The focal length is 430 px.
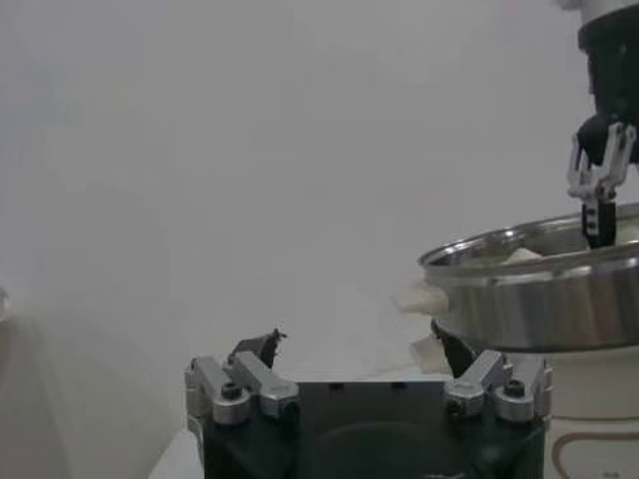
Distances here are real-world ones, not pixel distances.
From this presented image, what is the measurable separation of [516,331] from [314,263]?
0.43m

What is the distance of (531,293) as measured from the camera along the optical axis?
0.31 m

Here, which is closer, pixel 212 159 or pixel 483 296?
pixel 483 296

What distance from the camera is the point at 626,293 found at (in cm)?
28.5

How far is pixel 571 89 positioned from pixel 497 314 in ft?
1.95

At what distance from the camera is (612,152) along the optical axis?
27.7 centimetres

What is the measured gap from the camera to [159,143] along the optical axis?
0.69 meters

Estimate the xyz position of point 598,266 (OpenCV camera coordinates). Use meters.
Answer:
(0.196, 0.019, 0.290)

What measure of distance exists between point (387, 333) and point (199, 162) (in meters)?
0.42

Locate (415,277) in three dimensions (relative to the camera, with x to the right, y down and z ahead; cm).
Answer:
(16.8, 6.6, 73.7)

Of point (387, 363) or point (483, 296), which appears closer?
point (483, 296)

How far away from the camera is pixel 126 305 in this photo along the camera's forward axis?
0.70 meters

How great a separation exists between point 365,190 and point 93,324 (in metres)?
0.49

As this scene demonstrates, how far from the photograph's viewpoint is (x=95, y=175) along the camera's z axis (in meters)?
0.68

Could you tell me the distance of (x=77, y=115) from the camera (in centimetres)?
67.1

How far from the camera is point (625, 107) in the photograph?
0.29m

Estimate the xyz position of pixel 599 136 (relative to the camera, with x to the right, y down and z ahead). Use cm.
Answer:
(19.6, -7.3, 29.0)

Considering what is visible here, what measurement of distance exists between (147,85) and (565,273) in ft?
2.10

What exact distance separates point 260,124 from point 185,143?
4.85 inches

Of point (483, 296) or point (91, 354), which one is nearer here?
point (483, 296)

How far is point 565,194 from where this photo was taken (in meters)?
0.74
